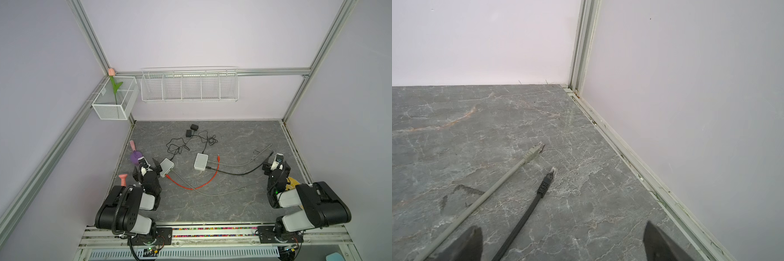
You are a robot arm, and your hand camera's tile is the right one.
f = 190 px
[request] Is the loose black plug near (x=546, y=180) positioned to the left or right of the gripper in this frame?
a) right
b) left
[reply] b)
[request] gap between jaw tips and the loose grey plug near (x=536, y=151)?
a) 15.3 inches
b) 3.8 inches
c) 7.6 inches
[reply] c)
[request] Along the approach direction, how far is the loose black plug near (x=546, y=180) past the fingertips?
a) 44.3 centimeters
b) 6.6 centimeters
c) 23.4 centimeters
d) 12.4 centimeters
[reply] d)
